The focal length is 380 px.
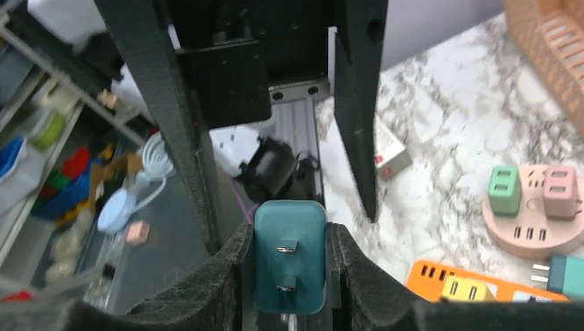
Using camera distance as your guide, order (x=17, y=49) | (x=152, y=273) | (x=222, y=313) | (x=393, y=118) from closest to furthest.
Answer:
1. (x=222, y=313)
2. (x=393, y=118)
3. (x=152, y=273)
4. (x=17, y=49)

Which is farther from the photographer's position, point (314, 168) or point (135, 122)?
point (135, 122)

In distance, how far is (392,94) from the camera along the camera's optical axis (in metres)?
0.685

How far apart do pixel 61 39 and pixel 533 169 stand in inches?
21.63

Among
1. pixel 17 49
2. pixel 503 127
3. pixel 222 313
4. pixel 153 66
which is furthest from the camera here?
pixel 17 49

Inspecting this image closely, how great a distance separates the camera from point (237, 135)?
0.531 meters

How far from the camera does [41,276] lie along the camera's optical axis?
2.073 m

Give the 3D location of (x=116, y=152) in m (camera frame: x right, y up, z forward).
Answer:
(-1.197, 0.088, 2.671)

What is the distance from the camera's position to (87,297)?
81.7cm

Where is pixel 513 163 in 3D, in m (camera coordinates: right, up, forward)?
(0.287, 0.002, 0.478)

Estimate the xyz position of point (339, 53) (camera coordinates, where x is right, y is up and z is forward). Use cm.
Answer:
(2.1, 4.8, 16.7)

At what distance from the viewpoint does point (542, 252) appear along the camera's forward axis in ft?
1.245

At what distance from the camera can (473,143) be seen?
1.739 ft

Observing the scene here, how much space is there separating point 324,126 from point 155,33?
1.984ft

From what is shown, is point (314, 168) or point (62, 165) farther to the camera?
point (62, 165)

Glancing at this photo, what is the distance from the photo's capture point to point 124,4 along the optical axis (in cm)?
14.0

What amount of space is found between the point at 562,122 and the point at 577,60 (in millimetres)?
108

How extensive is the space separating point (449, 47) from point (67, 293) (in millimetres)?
937

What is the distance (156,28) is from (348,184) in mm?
497

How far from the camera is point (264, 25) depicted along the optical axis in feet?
0.565

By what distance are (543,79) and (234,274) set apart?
57.2 centimetres

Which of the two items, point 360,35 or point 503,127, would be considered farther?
point 503,127

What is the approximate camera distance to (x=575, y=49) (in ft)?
1.716
